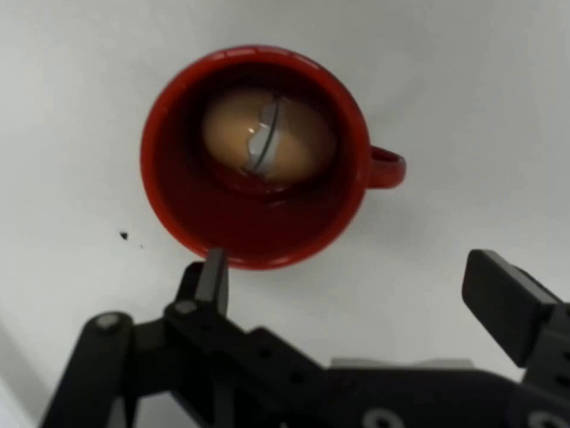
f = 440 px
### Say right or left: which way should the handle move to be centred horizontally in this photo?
left

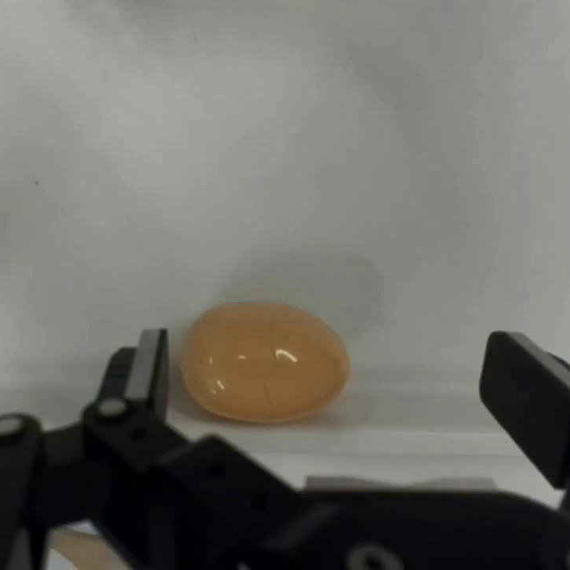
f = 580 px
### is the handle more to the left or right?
left

